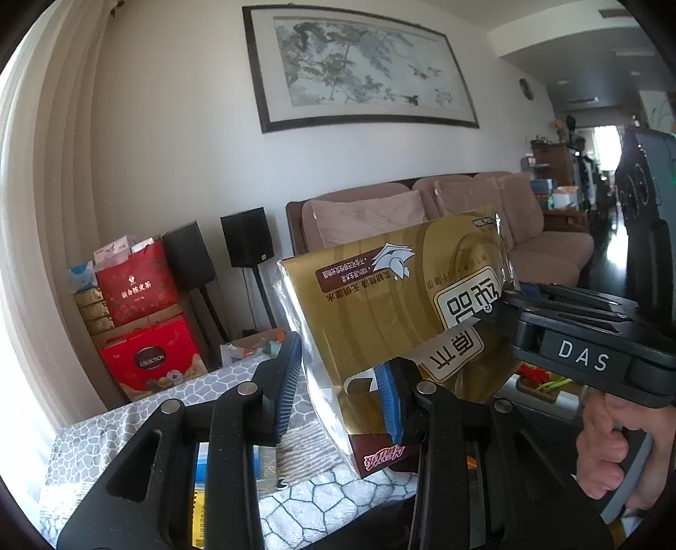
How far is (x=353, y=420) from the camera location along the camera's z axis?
8.5 cm

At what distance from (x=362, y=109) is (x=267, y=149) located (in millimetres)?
595

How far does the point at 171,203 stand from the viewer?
987mm

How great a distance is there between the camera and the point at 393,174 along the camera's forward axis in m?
1.388

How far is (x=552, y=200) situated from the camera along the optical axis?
1595mm

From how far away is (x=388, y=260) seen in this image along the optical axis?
0.093m

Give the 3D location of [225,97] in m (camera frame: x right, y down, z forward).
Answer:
(-0.537, -0.856, 0.979)

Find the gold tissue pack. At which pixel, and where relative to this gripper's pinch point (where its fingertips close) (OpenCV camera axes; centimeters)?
(393,305), offset (2.0, -2.4, -4.2)

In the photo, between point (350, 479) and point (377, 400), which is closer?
point (377, 400)

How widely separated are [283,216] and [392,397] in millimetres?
1201

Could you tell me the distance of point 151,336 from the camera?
0.616 m

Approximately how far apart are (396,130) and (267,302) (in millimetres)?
1195

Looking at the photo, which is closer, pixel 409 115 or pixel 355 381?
pixel 355 381

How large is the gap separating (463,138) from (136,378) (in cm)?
225.8

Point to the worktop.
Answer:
[85,436]

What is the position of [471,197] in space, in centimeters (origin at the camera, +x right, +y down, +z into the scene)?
(76.3, -42.3, 128.5)

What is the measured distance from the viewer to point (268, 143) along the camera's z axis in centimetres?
111.5

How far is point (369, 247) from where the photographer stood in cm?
9.3

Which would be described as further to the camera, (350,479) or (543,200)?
(543,200)
